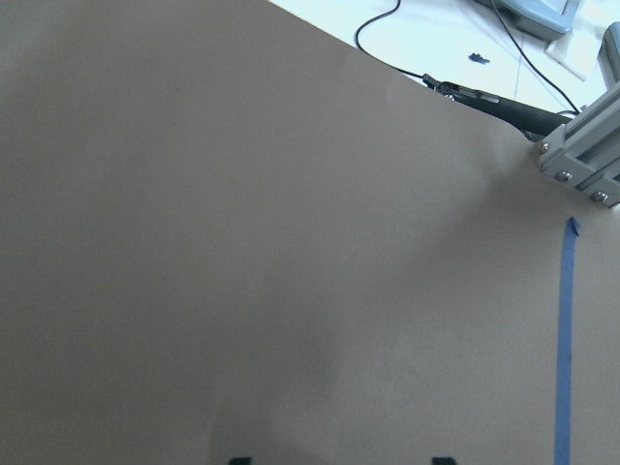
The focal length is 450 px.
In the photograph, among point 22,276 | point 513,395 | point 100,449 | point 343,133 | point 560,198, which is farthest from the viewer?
point 560,198

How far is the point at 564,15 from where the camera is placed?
650 millimetres

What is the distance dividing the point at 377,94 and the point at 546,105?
367 millimetres

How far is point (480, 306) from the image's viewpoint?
0.27 meters

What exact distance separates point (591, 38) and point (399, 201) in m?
0.62

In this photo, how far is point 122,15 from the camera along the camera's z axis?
285mm

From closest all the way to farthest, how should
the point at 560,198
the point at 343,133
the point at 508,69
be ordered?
the point at 343,133
the point at 560,198
the point at 508,69

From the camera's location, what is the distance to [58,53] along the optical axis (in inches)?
10.15

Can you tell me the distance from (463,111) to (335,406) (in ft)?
0.79

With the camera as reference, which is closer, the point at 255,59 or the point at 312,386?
the point at 312,386

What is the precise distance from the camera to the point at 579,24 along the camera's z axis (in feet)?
2.30

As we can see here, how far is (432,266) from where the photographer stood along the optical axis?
271 millimetres

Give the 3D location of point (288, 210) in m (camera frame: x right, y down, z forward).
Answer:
(-0.013, -0.014, 0.258)

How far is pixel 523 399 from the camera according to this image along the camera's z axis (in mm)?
248

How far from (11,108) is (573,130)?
35.3 centimetres

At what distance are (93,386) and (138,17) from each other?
0.23 metres

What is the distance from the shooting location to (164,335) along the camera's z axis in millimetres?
206

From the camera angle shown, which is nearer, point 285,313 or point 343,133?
point 285,313

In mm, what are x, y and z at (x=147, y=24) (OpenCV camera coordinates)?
(-104, -135, 289)

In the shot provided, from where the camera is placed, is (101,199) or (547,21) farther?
(547,21)

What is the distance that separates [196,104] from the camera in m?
0.27

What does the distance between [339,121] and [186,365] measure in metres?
0.18

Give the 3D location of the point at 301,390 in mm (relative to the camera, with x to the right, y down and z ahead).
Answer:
(-4, 74, 214)
